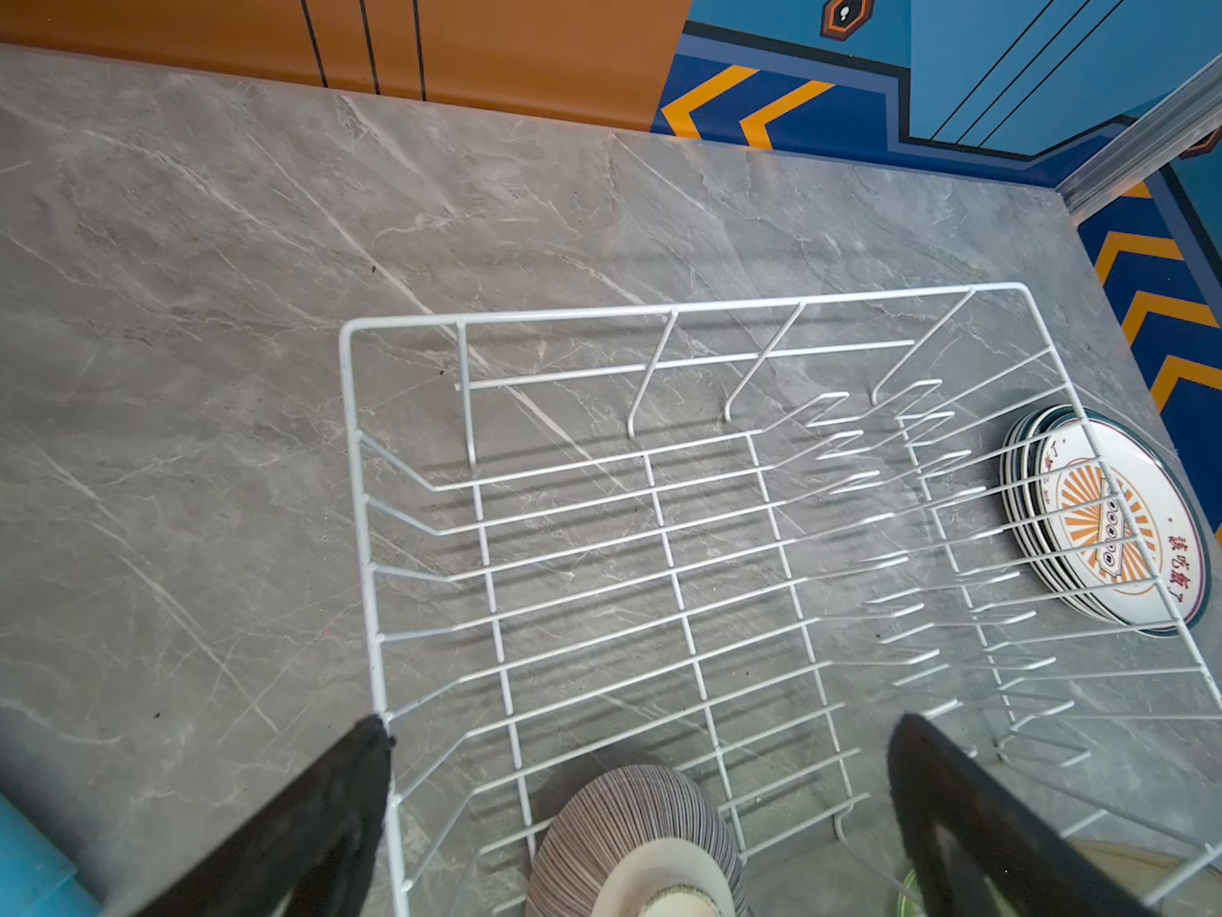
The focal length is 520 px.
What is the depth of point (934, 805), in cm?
8.3
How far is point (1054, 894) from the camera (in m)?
0.06
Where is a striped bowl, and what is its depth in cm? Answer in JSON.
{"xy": [635, 815], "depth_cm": 25.0}
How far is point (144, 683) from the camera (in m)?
0.26
